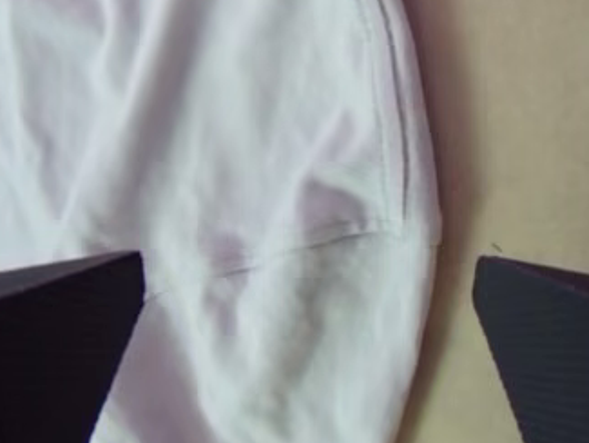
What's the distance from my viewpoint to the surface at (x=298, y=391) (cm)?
21.4 cm.

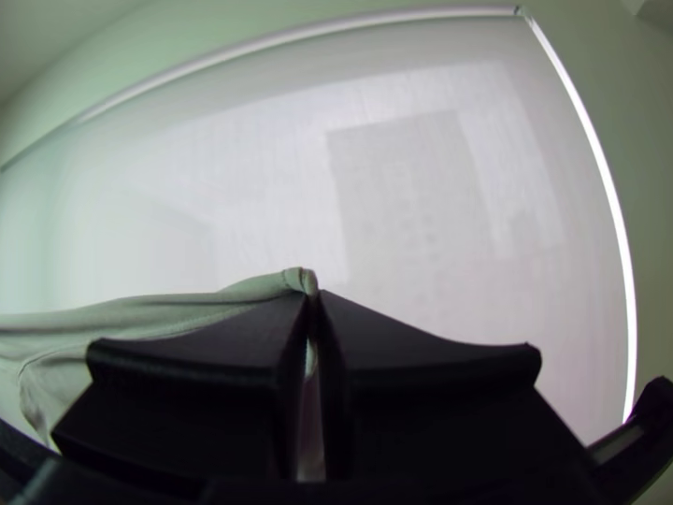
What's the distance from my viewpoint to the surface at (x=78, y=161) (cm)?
60.0 cm.

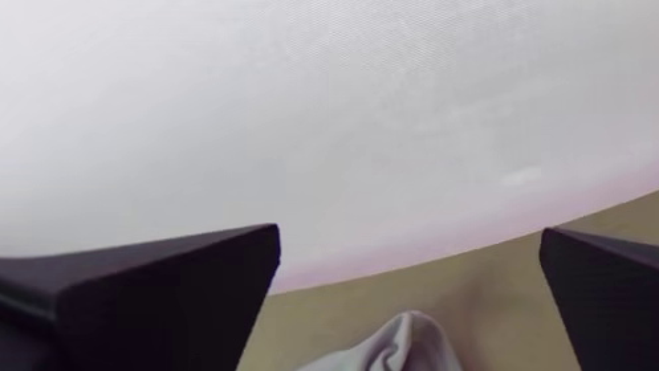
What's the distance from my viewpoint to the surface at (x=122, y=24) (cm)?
19.8 cm.

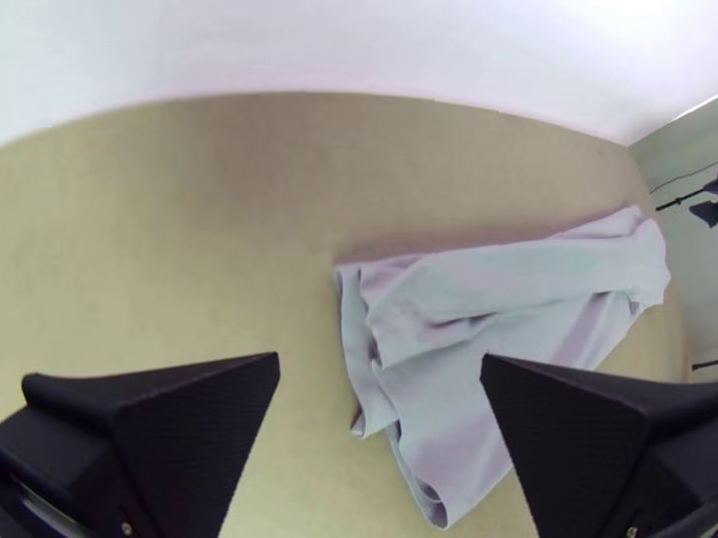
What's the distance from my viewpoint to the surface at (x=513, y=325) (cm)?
28.3 cm.

